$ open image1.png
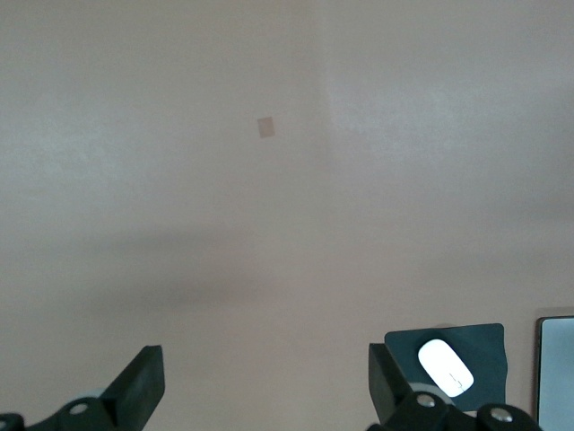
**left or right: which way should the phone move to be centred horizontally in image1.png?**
Left

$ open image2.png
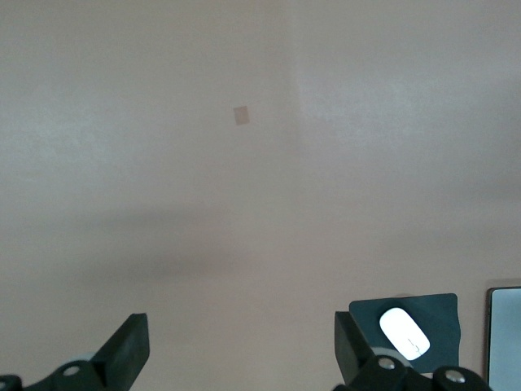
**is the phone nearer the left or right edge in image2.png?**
Right

